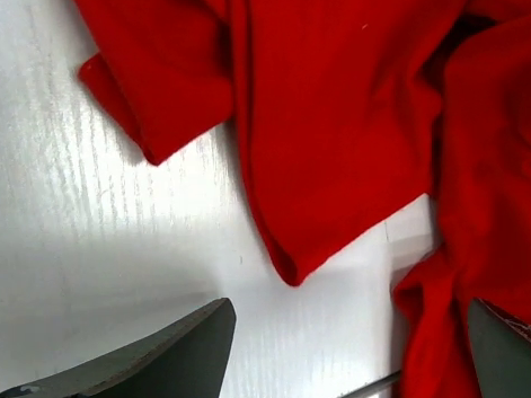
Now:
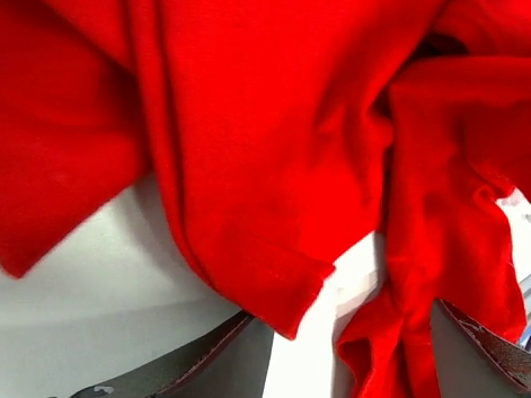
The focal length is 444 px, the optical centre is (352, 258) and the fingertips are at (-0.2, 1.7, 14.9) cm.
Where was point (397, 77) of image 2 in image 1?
[440, 54]
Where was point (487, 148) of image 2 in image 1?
out of view
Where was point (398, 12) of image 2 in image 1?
out of view
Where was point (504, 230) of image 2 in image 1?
out of view
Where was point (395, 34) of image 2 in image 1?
[434, 14]
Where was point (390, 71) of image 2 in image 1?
[432, 47]
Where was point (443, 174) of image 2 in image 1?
[491, 145]
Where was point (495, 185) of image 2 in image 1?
out of view
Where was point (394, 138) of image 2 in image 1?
[442, 110]
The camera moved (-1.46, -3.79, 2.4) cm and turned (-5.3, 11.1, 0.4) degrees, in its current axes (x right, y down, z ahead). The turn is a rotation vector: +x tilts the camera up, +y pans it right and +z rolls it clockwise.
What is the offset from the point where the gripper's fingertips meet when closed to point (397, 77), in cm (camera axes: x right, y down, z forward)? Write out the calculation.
Match in image 1: (440, 54)
Lens distortion: small
Without the rotation = (440, 54) rotated by (5.3, -11.1, -0.4) degrees = (353, 6)
Parallax in y = 6 − 77 = -71 px
Pixels from centre = 6 − 258 = -252 px
Depth = (focal length × move down − pixels from centre × move ahead) / parallax = (444 × (-3.79) − (-252) × 2.4) / (-71) = (-1682.76 − (-604.8)) / (-71) = -1077.96 / (-71) = 15.2 cm
Right of the camera = (x − centre x) × depth / focal length = (397 − 352) × 15.2 / 444 = 1.5 cm
Down from the camera = (y − centre y) × depth / focal length = (77 − 258) × 15.2 / 444 = -6.2 cm
From the fingertips = (right, down, depth) − fingertips = (1.5, -6.2, 15.2) − (-0.2, 1.7, 14.9) = (1.7, -7.9, 0.3) cm
Would the fingertips close on that exact spot? no
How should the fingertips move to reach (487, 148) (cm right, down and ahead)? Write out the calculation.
Match in image 1: out of view, so can't triangulate
Depth ≈ 17.2 cm
Right of the camera = (x − centre x) × depth / focal length = (487 − 352) × 17.2 / 444 = 5.2 cm
Down from the camera = (y − centre y) × depth / focal length = (148 − 258) × 17.2 / 444 = -4.3 cm
From the fingertips = (right, down, depth) − fingertips = (5.2, -4.3, 17.2) − (-0.2, 1.7, 14.9) = (5.4, -6.0, 2.3) cm
Would the fingertips close on that exact spot? no
